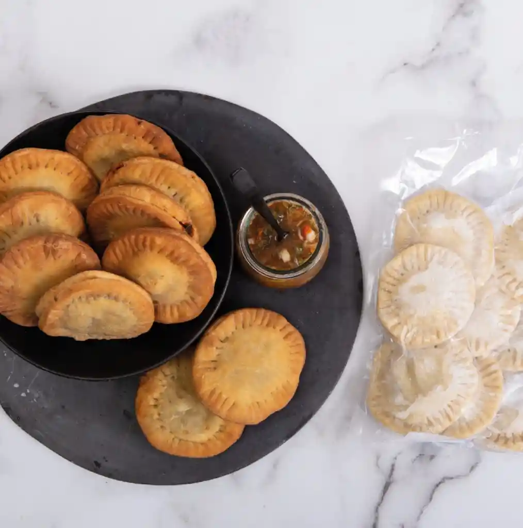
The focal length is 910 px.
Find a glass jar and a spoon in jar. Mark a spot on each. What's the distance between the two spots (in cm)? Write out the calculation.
Glass jar: at (283, 275), depth: about 77.9 cm
Spoon in jar: at (256, 199), depth: about 74.2 cm
Gap across the image: about 6.6 cm
Depth gap = 77.9 - 74.2 = 3.7 cm
Distance = sqrt(gap across the image^2 + depth gap^2) = sqrt(6.6^2 + 3.7^2) = 7.6 cm
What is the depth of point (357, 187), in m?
0.869
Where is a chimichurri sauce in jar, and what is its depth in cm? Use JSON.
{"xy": [290, 243], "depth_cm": 79.3}
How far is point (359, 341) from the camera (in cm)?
84.9
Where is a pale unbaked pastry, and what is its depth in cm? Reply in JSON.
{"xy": [420, 387], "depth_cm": 82.2}
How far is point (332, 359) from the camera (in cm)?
82.5
